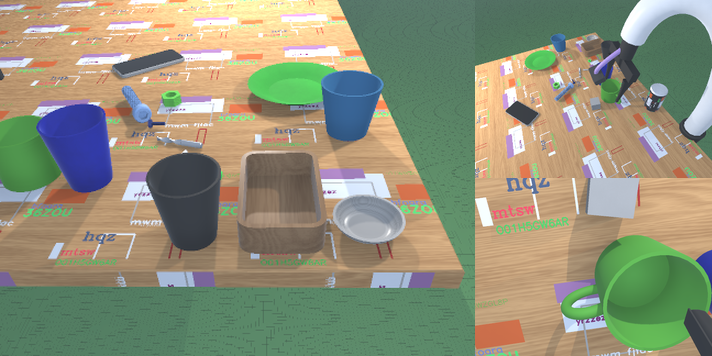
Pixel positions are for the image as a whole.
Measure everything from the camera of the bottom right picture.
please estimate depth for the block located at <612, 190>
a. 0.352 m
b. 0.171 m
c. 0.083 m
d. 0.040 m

b

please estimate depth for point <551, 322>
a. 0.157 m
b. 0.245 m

b

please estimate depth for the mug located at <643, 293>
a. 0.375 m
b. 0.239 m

b

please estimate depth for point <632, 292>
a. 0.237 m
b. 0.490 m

a

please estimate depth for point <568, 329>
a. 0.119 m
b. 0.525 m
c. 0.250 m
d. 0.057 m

c

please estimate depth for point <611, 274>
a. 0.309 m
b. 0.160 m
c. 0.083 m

b

